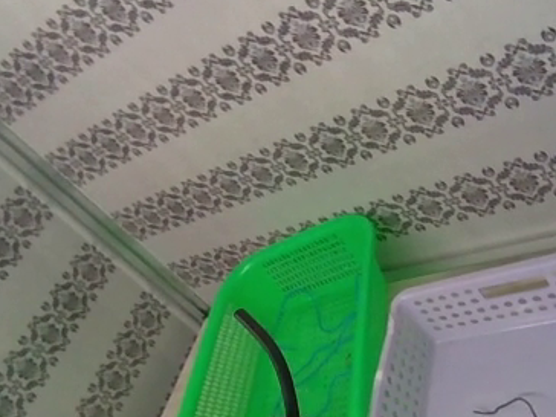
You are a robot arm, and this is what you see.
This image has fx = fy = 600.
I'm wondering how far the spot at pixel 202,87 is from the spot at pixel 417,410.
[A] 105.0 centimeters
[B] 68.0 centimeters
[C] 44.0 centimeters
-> [C]
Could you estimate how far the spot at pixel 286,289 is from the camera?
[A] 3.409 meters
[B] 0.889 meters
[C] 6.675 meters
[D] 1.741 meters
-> [B]
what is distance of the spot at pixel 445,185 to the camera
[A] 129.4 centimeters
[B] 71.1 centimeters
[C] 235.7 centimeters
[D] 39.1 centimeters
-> [B]
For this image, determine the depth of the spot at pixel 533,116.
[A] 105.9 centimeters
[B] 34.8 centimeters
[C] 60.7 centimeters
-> [C]
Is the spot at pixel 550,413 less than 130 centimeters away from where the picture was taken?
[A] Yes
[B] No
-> [A]
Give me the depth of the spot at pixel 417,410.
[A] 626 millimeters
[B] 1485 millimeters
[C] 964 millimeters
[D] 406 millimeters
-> [A]
